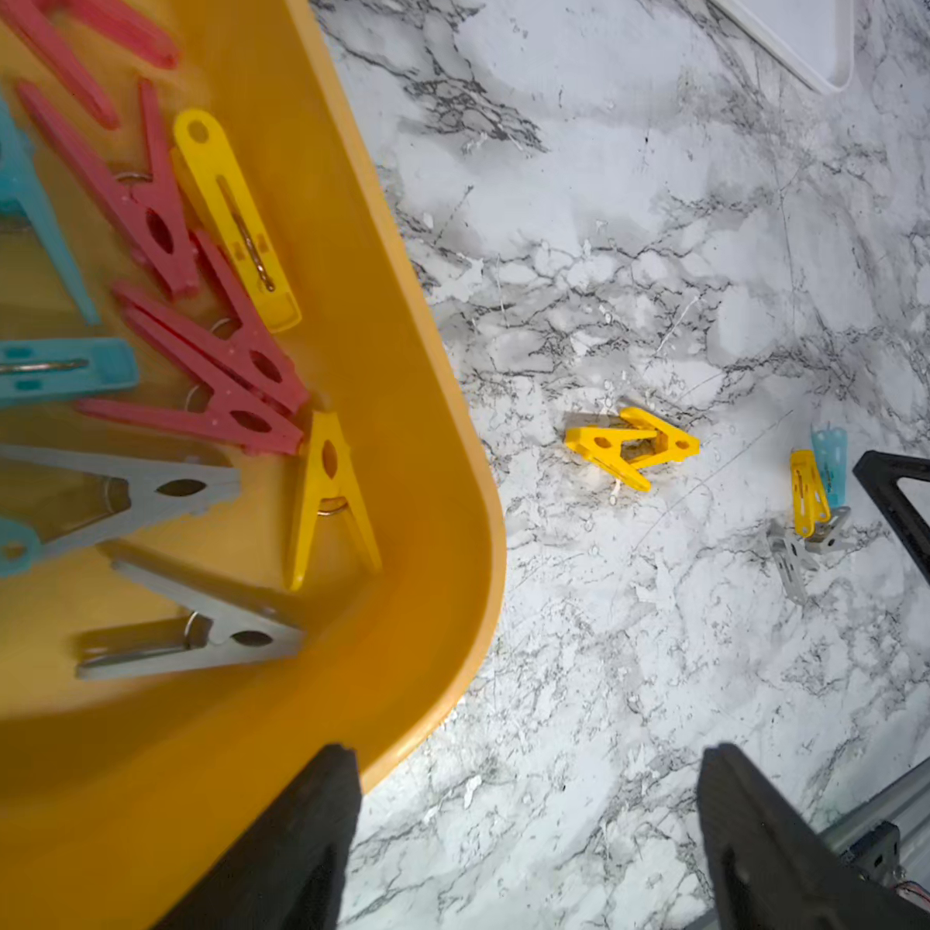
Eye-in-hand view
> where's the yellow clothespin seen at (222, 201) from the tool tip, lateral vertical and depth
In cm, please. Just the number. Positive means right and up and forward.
(-8, 9, 10)
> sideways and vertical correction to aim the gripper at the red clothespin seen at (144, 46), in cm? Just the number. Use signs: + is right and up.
(-10, 12)
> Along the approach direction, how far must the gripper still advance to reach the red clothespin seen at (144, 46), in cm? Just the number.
12
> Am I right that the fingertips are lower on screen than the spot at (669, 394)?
yes
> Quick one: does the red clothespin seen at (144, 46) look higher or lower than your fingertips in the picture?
higher
